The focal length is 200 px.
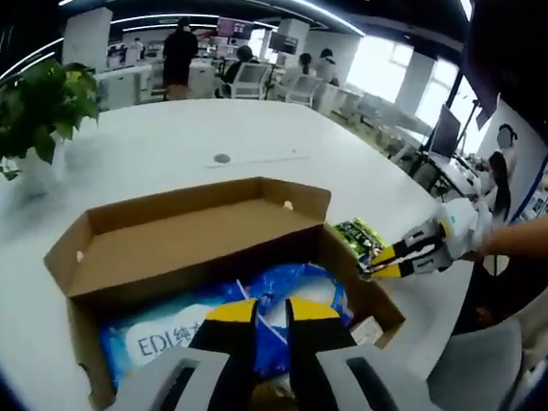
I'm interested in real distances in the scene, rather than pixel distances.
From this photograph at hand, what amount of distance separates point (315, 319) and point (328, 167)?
1.681ft

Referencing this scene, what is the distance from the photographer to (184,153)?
448 mm

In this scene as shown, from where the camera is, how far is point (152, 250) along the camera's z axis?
19.1 cm

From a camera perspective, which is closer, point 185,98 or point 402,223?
point 402,223

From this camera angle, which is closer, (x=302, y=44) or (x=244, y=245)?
(x=244, y=245)

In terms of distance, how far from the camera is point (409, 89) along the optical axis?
11.084 ft

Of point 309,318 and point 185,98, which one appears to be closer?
point 309,318

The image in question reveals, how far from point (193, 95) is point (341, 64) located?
4362mm

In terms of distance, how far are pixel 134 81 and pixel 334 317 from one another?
10.441 ft

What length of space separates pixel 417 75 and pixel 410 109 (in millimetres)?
915

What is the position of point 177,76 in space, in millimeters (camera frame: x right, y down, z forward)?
(-1230, -1662, 2013)

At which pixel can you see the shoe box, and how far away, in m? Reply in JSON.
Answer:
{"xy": [198, 259], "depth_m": 0.166}

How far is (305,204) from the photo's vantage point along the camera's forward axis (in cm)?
27.3

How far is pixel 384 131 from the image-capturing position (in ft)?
7.281

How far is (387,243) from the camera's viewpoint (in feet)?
1.213

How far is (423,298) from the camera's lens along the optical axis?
27.5 cm

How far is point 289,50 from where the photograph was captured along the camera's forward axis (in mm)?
2938

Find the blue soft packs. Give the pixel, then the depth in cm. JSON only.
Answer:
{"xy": [272, 349], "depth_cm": 15.5}

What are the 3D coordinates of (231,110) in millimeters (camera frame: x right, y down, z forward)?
(-174, -393, 762)
